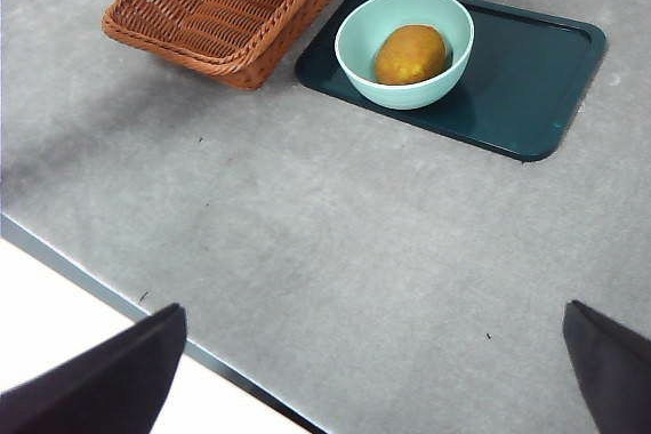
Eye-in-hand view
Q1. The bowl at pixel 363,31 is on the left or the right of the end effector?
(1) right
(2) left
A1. 2

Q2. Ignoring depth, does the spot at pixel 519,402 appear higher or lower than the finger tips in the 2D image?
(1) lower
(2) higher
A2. 1

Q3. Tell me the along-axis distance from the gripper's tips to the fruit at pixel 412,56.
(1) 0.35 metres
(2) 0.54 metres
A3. 1

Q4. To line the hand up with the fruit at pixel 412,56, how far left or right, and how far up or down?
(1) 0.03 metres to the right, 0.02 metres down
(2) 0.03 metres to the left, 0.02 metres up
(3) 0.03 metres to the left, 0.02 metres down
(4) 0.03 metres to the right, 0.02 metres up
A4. 4

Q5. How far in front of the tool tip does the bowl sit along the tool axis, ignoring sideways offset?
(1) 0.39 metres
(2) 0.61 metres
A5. 1

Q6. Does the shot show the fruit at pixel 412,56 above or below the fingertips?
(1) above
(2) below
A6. 1

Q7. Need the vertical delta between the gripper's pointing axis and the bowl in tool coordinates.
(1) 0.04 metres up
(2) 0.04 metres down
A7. 1

